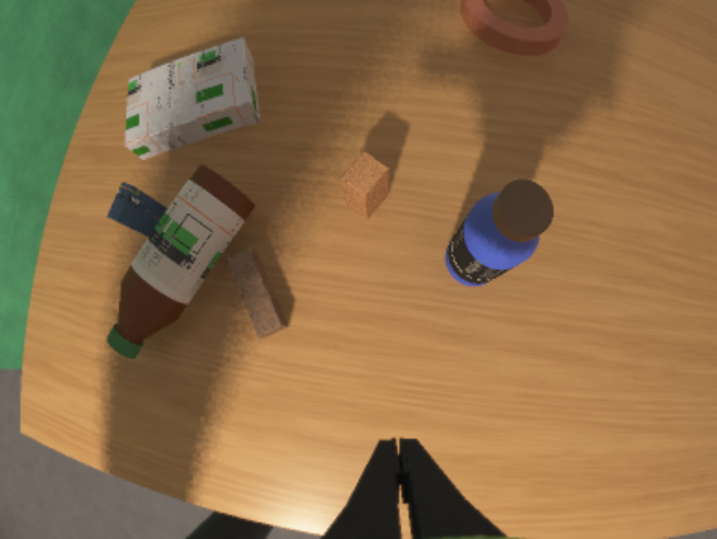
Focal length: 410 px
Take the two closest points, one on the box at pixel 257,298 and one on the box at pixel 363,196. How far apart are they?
Approx. 8 centimeters.
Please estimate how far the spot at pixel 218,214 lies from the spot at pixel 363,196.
Approx. 11 centimeters.
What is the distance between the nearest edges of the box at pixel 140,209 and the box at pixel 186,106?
Approx. 6 centimeters.
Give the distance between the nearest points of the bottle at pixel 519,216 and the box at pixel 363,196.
Approx. 6 centimeters.
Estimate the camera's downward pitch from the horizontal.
Approx. 79°.
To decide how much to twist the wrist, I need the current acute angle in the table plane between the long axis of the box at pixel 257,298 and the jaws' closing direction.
Approx. 66°.
